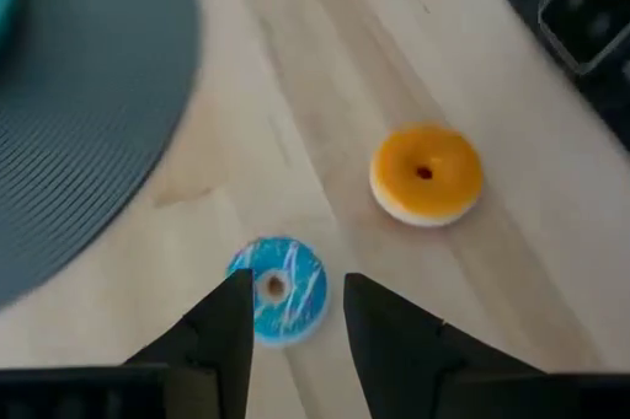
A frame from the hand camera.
<question>Does moving the orange mini donut at <427, 177> a short way to the right in the image take it farther from the blue mini donut at <277, 289>? Answer in JSON.</question>
<answer>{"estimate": "yes"}</answer>
<question>For someone opposite the camera, to bring the blue mini donut at <277, 289> closer to the orange mini donut at <427, 177>, should I say move it to your left or right? Answer in JSON.</question>
<answer>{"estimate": "left"}</answer>
